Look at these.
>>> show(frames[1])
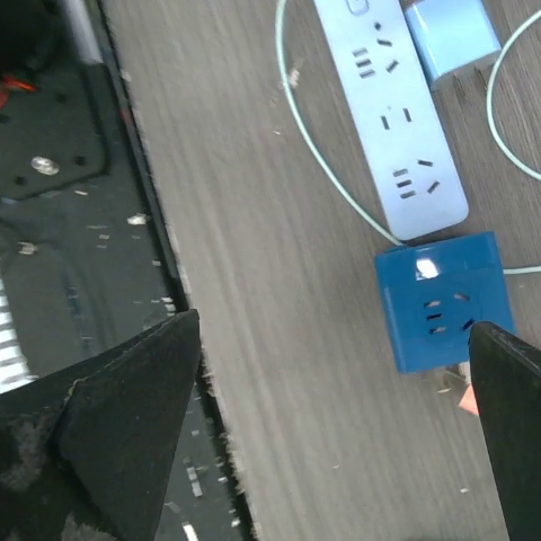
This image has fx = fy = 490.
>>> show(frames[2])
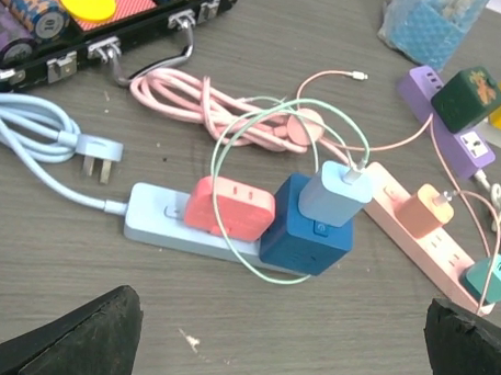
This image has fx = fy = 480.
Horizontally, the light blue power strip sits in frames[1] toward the right.
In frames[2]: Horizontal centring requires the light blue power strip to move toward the right.
